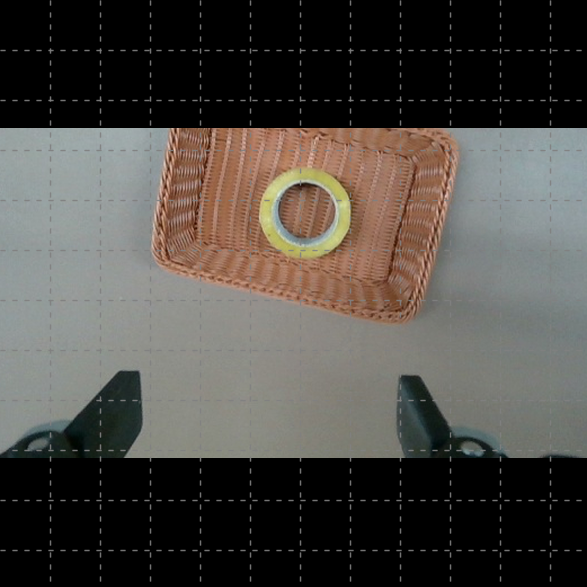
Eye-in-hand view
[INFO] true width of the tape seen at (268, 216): 11.4 centimeters
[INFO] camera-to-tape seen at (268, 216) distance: 54.0 centimeters
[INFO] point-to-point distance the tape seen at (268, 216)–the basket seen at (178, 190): 12.2 centimeters
